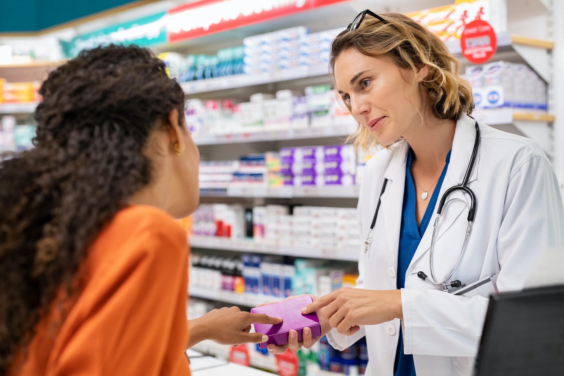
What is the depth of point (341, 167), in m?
3.166
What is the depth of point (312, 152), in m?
3.311
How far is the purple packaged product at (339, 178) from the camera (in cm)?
317.8
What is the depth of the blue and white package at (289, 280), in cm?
352.0
